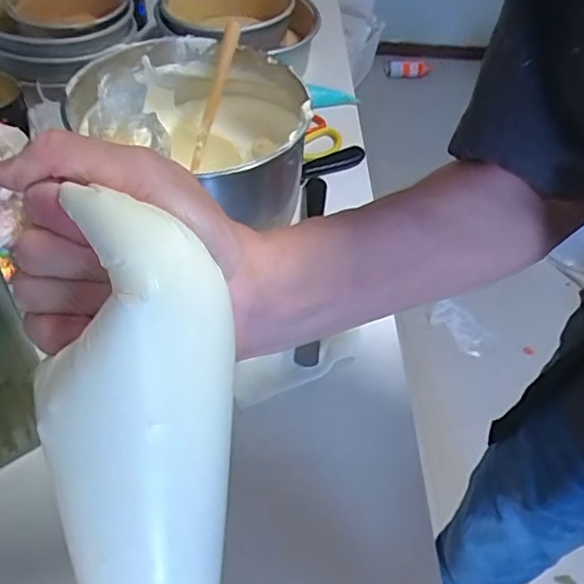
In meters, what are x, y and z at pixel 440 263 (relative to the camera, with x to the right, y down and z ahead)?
(0.082, -0.016, 0.317)

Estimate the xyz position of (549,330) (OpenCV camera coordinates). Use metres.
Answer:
(0.727, 0.110, 1.615)

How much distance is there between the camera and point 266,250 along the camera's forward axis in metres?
0.25

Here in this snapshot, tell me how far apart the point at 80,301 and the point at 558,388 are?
18.05 inches

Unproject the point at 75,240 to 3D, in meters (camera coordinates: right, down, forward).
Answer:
(-0.084, -0.020, 0.223)

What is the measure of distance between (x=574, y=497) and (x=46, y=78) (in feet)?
2.66

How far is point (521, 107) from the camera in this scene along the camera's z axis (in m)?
0.30

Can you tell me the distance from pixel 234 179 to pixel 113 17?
0.45 metres

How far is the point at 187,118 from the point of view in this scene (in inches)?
27.28

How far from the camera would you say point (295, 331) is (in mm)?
276

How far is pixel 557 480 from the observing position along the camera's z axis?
533mm

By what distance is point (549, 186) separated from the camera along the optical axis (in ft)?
1.10

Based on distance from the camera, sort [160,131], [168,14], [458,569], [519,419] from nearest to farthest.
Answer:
[160,131] → [519,419] → [458,569] → [168,14]

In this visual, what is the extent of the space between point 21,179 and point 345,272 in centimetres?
14.7

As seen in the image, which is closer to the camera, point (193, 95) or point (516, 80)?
point (516, 80)

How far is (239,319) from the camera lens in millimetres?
244

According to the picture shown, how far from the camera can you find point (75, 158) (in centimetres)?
22.1

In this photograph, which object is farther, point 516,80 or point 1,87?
point 1,87

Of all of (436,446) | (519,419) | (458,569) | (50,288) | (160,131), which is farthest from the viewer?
(436,446)

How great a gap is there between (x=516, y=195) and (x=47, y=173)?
0.26m

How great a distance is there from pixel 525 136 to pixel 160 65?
1.437 feet

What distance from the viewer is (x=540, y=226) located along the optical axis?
35.5 cm

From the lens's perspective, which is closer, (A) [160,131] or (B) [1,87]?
(A) [160,131]
